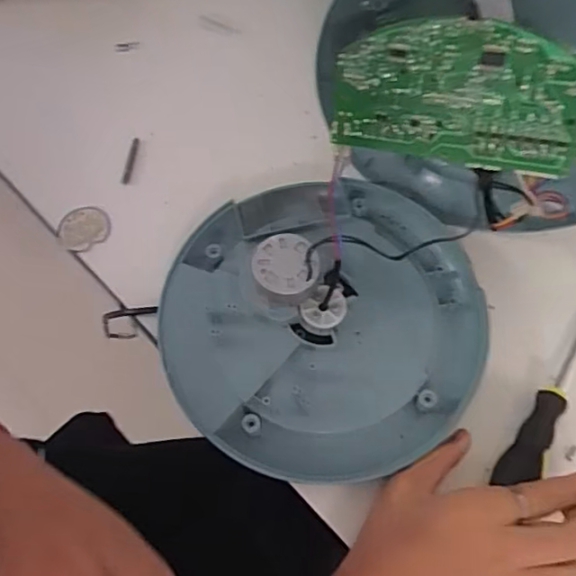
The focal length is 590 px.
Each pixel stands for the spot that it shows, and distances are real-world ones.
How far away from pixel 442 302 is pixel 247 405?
0.17 m

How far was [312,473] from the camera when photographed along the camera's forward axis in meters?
0.40

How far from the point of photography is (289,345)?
428mm

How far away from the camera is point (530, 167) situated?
35.8 cm

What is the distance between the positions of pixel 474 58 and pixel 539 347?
0.23 meters

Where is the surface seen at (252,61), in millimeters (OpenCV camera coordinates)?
(-35, -225, 586)

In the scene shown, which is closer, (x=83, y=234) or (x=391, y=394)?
(x=391, y=394)

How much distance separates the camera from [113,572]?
289mm

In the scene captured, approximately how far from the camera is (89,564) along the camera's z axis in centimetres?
28.6

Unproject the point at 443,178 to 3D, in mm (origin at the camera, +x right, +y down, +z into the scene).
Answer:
(130, -91, 492)

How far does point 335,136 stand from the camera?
1.261ft

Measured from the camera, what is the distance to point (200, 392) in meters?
0.41

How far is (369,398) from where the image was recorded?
0.42m

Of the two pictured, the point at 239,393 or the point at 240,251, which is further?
the point at 240,251

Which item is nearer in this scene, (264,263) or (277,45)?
(264,263)

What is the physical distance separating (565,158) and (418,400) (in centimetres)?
18.3

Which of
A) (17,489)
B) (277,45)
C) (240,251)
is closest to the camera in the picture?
(17,489)

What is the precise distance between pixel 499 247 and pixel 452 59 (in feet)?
0.63

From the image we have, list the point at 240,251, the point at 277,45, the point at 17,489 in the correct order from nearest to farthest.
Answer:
the point at 17,489
the point at 240,251
the point at 277,45

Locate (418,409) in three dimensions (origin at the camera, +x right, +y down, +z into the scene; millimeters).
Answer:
(92, 85, 416)

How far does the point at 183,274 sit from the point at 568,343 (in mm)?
301

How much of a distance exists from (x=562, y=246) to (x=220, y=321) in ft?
0.94

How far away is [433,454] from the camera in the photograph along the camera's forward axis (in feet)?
1.30
